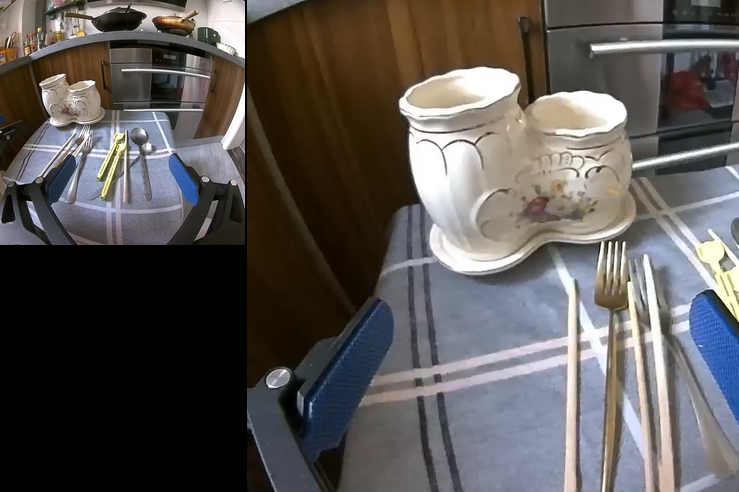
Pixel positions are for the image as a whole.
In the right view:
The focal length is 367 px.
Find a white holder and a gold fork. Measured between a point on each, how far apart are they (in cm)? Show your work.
White holder: at (517, 166), depth ≈ 24.9 cm
Gold fork: at (610, 338), depth ≈ 24.8 cm
Gap in the image plane ≈ 14.0 cm
Depth gap = 24.9 - 24.8 = 0.1 cm
Total distance = √(gap in the image plane² + depth gap²) = √(14.0² + 0.1²) = 14.0 cm
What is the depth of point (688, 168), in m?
0.710
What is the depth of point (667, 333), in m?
0.247
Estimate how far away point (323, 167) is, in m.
0.521
